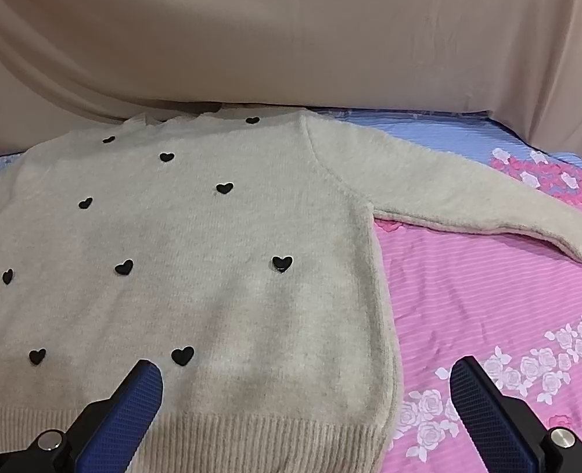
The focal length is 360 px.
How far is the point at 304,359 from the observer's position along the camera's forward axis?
0.234 m

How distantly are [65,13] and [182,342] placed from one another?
14.58 inches

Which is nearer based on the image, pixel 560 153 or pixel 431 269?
pixel 431 269

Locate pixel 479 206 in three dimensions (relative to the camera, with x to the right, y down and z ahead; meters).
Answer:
(0.224, -0.039, 0.390)

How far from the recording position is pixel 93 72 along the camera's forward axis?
387 millimetres

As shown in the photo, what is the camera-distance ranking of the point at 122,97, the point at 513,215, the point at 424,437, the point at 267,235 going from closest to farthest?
the point at 424,437 → the point at 267,235 → the point at 513,215 → the point at 122,97

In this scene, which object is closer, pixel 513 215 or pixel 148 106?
pixel 513 215

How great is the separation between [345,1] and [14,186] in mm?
488

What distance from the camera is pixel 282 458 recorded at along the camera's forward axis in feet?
0.624

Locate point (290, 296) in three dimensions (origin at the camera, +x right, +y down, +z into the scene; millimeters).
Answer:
(0, 46, 274)

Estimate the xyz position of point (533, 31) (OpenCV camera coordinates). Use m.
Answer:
(0.351, -0.317, 0.382)

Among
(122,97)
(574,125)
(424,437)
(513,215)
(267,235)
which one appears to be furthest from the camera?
(574,125)

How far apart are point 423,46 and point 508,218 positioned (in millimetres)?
249

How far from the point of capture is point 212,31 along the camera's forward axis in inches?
13.74

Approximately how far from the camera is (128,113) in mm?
489

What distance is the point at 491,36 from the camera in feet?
1.295

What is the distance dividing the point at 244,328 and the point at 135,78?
1.168 feet

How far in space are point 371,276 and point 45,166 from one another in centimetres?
45.8

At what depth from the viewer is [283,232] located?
32.6 cm

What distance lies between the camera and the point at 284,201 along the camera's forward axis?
35.9 cm

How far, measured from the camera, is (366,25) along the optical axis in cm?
37.3

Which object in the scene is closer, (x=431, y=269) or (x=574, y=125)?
(x=431, y=269)

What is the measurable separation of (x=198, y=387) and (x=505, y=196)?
42.0 cm
